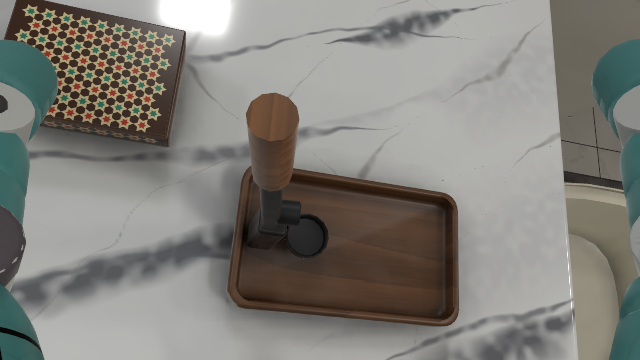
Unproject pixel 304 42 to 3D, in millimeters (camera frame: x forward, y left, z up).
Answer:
(624, 19, 172)

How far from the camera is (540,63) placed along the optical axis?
2.360 feet

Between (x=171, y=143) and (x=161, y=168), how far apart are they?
30 mm

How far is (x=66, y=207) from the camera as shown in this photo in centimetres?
49.6

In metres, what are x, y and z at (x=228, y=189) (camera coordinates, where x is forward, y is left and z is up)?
(0.545, 0.100, -0.010)

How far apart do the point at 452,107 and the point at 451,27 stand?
0.123 metres

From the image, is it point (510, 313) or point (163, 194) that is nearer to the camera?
point (163, 194)

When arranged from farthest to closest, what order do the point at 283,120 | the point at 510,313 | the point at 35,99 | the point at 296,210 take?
the point at 510,313 > the point at 296,210 > the point at 283,120 > the point at 35,99

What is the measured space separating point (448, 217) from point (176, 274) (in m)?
0.309

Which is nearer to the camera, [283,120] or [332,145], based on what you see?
[283,120]

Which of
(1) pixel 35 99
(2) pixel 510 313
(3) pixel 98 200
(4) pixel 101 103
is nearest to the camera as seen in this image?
(1) pixel 35 99

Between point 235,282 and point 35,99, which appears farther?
point 235,282

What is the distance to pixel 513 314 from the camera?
23.38 inches

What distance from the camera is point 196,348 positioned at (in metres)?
0.491

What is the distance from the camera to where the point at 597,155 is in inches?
74.07

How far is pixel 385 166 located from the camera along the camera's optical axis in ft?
1.983

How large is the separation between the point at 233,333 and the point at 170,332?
6.1cm

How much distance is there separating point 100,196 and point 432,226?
36.5cm

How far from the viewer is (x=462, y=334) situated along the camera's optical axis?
56.9 cm

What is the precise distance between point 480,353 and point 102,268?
16.51 inches

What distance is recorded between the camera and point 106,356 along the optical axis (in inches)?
18.43

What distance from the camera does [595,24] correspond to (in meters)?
0.959

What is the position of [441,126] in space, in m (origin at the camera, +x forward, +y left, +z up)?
(0.643, -0.157, 0.069)
